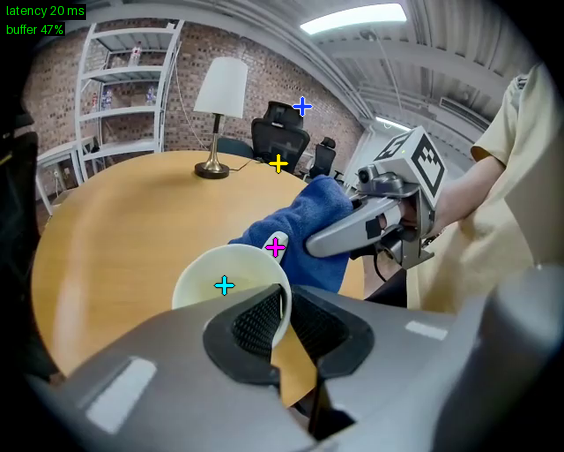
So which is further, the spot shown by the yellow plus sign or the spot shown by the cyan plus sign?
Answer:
It would be the spot shown by the yellow plus sign.
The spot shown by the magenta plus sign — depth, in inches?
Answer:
Estimated at 5.1 in.
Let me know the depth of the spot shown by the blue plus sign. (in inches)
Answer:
Maybe 94.0 in.
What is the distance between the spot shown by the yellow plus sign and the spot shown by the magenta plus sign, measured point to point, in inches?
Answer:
About 47.0 in.
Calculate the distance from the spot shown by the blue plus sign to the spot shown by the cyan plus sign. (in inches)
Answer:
Around 137.5 in, point to point.
